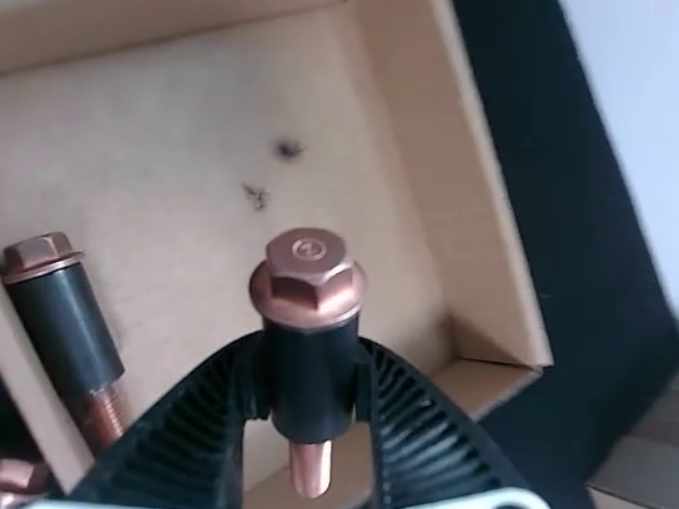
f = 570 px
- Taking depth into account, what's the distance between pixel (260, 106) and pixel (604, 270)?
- 24.0 centimeters.
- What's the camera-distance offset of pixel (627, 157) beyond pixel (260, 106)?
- 14.6 centimeters.
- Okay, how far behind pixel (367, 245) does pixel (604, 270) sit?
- 9.9 centimeters.
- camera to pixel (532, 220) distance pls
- 31.3 centimeters.
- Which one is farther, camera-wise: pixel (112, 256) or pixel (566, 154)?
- Pixel (566, 154).
